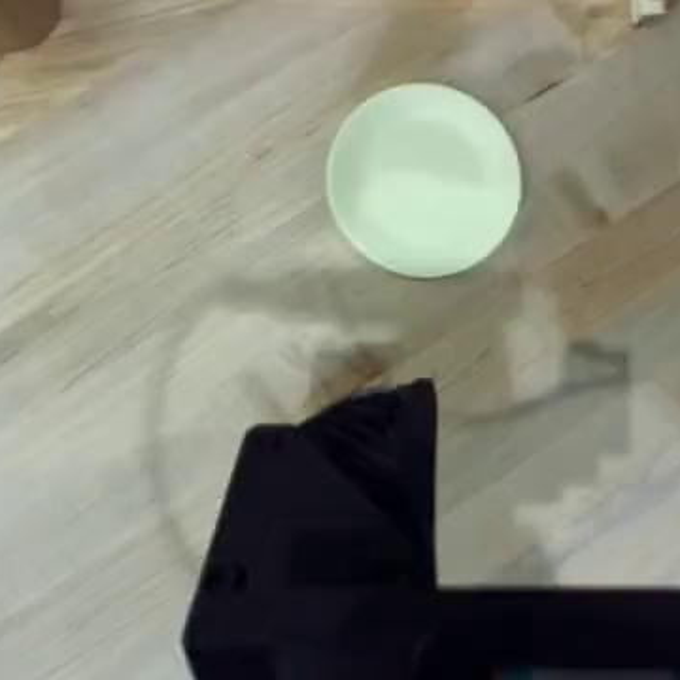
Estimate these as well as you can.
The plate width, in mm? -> 116
